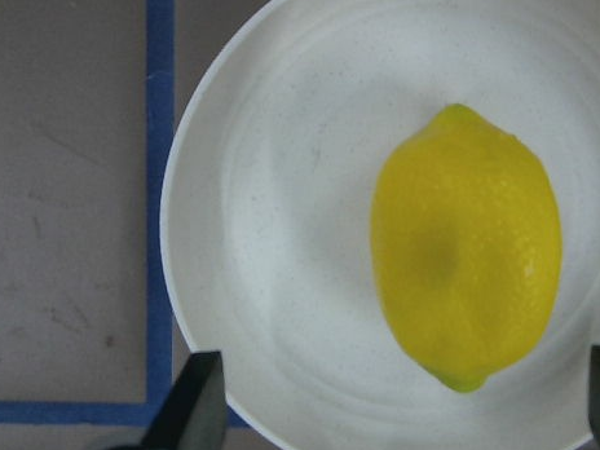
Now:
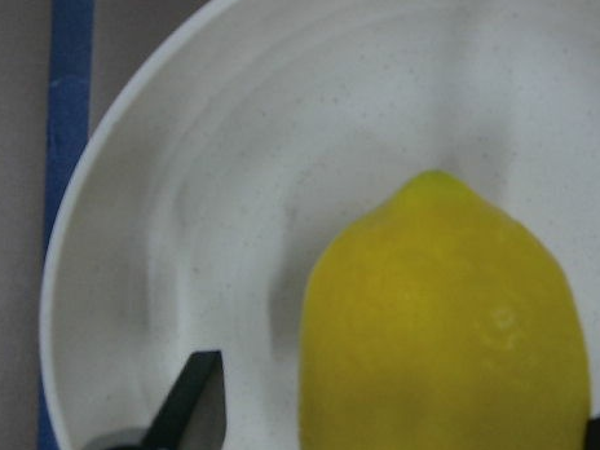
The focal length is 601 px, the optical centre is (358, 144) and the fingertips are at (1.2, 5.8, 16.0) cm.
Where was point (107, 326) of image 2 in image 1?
[197, 237]
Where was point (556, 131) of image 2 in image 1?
[493, 83]
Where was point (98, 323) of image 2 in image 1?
[192, 235]
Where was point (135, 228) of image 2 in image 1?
[212, 168]
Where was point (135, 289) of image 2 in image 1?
[214, 212]
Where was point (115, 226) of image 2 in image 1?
[201, 167]
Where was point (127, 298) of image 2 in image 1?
[209, 218]
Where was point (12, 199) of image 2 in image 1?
[123, 160]
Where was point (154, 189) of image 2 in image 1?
[224, 141]
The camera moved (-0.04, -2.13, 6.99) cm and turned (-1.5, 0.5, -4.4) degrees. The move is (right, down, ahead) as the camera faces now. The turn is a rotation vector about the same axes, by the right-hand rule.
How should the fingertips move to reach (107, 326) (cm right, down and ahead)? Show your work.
Match in image 1: (197, 237)
Lens distortion: small
With the camera's turn undone = (197, 237) rotated by (1.5, -0.5, 4.4) degrees = (186, 208)
Parallax in y = 208 - 326 = -118 px
Pixels from centre = 208 - 144 = 64 px
Depth = (focal length * move down - pixels from centre * move ahead) / parallax = (601 * (-2.13) - 64 * 6.99) / (-118) = (-1280.13 - 447.36) / (-118) = -1727.49 / (-118) = 14.6 cm
Right of the camera = (x - centre x) * depth / focal length = (107 - 358) * 14.6 / 601 = -6.1 cm
Down from the camera = (y - centre y) * depth / focal length = (326 - 144) * 14.6 / 601 = 4.4 cm
Offset = (right, down, depth) - fingertips = (-6.1, 4.4, 14.6) - (1.2, 5.8, 16.0) = (-7.3, -1.4, -1.4) cm
Between the fingers? no
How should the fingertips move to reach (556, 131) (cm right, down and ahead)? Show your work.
Match in image 1: (493, 83)
Lens distortion: small
With the camera's turn undone = (493, 83) rotated by (1.5, -0.5, 4.4) degrees = (493, 78)
Parallax in x = 493 - 556 = -63 px
Pixels from centre = 493 - 358 = 135 px
Depth = (focal length * move right - pixels from centre * move ahead) / parallax = (601 * (-0.04) - 135 * 6.99) / (-63) = (-24.04 - 943.65) / (-63) = -967.69 / (-63) = 15.4 cm
Right of the camera = (x - centre x) * depth / focal length = (556 - 358) * 15.4 / 601 = 5.1 cm
Down from the camera = (y - centre y) * depth / focal length = (131 - 144) * 15.4 / 601 = -0.3 cm
Offset = (right, down, depth) - fingertips = (5.1, -0.3, 15.4) - (1.2, 5.8, 16.0) = (3.9, -6.1, -0.6) cm
Between the fingers? no
